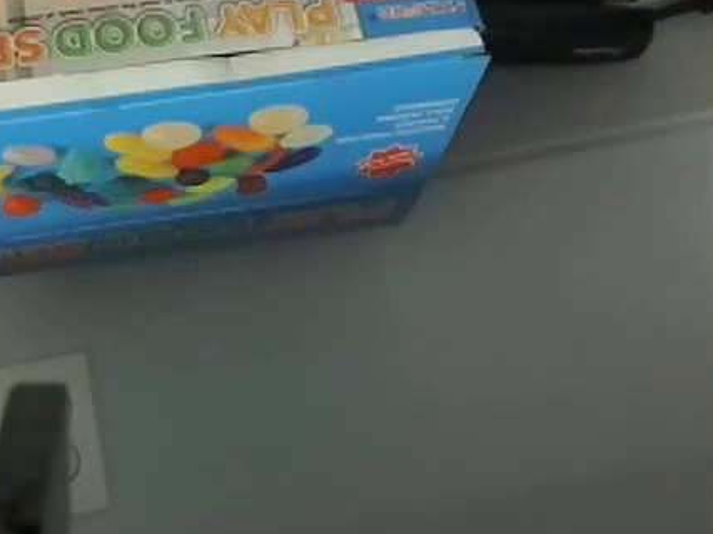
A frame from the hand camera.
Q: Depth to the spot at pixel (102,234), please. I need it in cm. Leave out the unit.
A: 71.6
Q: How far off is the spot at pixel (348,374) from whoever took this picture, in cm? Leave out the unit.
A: 83.5
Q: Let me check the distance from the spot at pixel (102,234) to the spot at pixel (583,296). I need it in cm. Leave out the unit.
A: 34.1
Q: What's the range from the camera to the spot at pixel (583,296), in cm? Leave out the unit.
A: 87.1
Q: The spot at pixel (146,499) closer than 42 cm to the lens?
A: nope
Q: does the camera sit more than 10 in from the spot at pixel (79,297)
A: yep
